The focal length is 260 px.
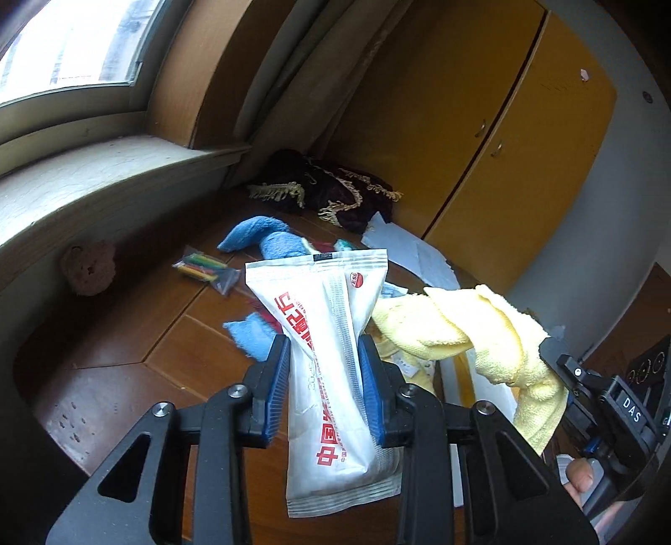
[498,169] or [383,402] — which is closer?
[383,402]

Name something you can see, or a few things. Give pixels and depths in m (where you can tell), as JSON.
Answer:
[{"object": "dark fringed cloth", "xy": [331, 193], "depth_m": 0.519}, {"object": "yellow cloth", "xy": [457, 331]}, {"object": "white pouch", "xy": [331, 369], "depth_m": 0.101}]

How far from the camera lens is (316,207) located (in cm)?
51.8

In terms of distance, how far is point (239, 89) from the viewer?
0.28 meters

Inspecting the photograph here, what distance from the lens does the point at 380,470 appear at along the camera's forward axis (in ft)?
0.25

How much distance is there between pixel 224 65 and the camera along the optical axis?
0.697 feet

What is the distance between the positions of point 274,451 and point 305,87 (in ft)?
1.62

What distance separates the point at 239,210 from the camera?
0.39 meters

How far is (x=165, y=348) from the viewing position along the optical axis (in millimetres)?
173

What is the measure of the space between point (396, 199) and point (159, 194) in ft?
1.88

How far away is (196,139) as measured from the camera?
0.26 meters

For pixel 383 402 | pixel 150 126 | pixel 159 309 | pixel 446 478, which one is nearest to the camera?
pixel 446 478

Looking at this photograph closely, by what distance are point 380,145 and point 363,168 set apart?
0.283 ft

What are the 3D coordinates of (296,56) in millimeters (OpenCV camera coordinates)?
(-44, -376, 326)

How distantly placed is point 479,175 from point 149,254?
80.6cm

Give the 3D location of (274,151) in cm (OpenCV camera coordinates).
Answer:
(-9.0, -23.2, 44.1)

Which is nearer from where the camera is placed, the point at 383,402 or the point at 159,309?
the point at 383,402

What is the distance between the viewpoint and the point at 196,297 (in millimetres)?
228
